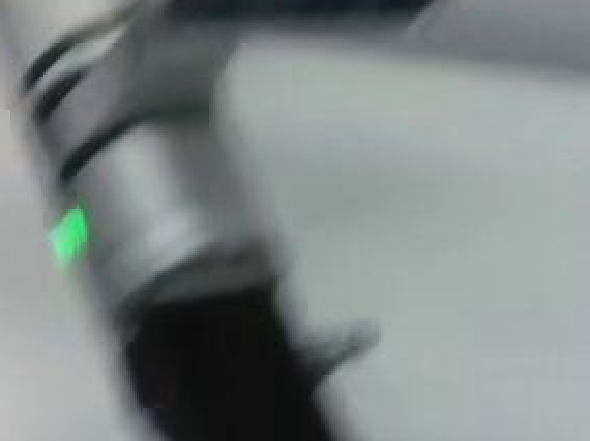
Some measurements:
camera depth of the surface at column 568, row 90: 0.727 m
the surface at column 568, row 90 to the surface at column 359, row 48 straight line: 0.124 m
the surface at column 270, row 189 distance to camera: 0.637 m
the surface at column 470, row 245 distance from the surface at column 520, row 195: 0.050 m
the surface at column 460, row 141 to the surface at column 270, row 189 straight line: 0.116 m
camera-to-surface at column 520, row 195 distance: 0.658 m
